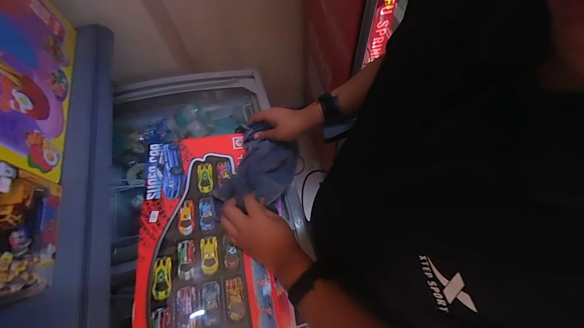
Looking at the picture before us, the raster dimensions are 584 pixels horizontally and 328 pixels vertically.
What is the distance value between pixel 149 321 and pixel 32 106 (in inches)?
16.03

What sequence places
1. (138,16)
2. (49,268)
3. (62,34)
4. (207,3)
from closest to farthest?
(49,268), (62,34), (138,16), (207,3)

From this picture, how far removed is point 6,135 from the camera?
1.226ft

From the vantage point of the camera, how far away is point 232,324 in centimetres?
42.3

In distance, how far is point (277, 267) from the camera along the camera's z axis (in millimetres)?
420

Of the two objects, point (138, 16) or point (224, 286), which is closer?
point (224, 286)

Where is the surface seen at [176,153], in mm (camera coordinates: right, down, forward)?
(-253, -24, 560)

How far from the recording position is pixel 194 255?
0.47 metres

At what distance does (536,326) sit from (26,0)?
971mm

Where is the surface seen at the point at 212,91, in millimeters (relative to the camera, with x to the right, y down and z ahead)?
(-280, -254, 895)

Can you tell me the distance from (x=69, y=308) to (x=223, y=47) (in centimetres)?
137.7

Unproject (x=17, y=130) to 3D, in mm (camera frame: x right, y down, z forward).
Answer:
(-424, -51, 394)

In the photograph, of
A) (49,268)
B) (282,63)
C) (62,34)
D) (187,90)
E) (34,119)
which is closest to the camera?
(49,268)

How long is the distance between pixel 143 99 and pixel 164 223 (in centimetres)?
55.6

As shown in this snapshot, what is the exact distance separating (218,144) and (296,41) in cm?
141.1

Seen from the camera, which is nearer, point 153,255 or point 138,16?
point 153,255

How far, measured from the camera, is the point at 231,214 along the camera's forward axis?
456 mm

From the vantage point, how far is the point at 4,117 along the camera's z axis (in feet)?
1.24

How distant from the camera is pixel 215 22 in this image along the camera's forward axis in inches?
52.91

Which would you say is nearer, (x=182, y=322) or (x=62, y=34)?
(x=182, y=322)

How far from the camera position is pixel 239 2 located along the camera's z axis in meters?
1.38

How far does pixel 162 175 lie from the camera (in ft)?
1.75

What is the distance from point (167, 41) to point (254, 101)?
2.093 ft
